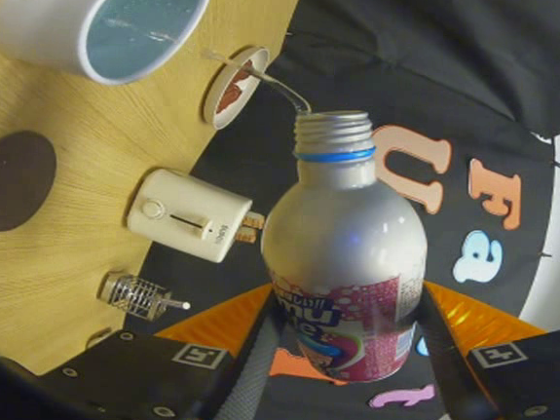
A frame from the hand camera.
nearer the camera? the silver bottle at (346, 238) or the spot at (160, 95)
The silver bottle at (346, 238), I think.
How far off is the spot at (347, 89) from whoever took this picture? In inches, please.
33.6 in or so.
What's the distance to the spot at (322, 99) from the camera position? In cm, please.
Close to 85.1 cm.
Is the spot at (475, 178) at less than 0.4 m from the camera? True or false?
False
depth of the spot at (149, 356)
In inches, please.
I'd say 3.3 in.
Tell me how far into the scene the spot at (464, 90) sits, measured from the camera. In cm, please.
Around 85.0 cm.
